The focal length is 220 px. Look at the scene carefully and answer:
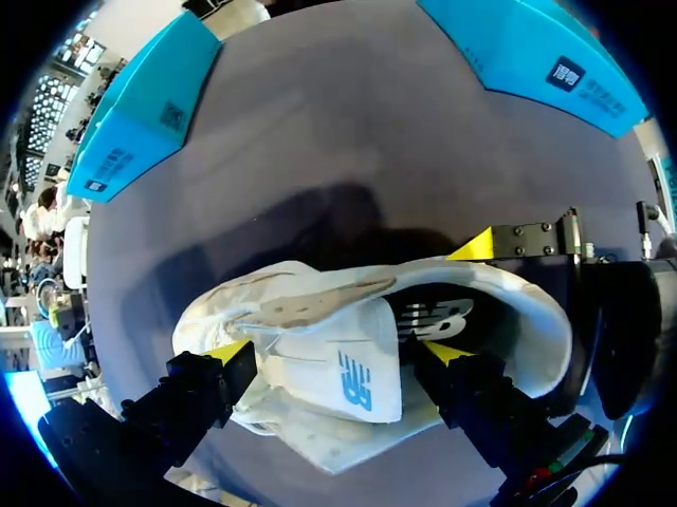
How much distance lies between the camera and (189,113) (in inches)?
9.26

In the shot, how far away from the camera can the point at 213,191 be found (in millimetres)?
221

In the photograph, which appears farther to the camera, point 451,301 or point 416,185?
point 416,185

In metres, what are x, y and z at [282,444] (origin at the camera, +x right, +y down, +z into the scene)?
(-0.063, 0.218, 0.190)

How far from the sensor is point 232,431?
0.677ft

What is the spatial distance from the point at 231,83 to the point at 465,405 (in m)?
0.41

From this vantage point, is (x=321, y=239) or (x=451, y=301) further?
(x=321, y=239)

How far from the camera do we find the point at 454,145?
0.17 metres

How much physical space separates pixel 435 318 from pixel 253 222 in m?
0.18

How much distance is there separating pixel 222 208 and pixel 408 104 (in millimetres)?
225

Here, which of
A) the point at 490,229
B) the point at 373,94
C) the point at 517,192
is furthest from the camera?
the point at 373,94

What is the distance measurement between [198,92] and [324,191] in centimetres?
31.4

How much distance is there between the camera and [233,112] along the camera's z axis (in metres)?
0.22

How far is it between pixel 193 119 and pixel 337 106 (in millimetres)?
236

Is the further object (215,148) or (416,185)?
(215,148)

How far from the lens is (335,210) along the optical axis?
0.19m

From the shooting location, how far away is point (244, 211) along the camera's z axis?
20.9 cm

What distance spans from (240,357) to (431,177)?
19.0cm

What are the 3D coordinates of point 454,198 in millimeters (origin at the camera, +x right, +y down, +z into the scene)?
(101, -52, 168)

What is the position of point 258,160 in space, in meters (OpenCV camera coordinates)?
(-0.082, -0.104, 0.209)

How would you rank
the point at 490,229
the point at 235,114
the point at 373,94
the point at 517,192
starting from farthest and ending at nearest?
the point at 235,114, the point at 373,94, the point at 517,192, the point at 490,229

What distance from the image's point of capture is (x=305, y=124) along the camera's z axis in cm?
20.0

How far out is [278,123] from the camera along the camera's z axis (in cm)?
20.7
